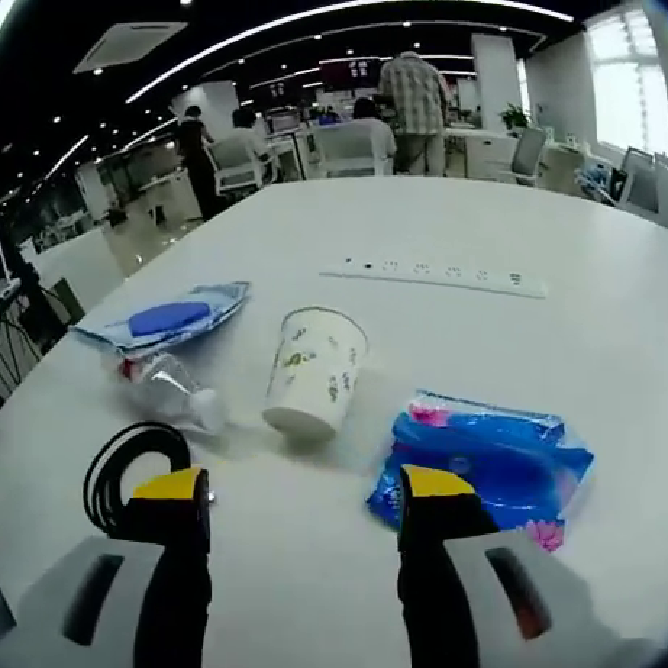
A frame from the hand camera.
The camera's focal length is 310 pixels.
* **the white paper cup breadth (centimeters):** 5.7
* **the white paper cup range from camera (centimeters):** 21.0
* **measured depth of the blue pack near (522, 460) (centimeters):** 13.4
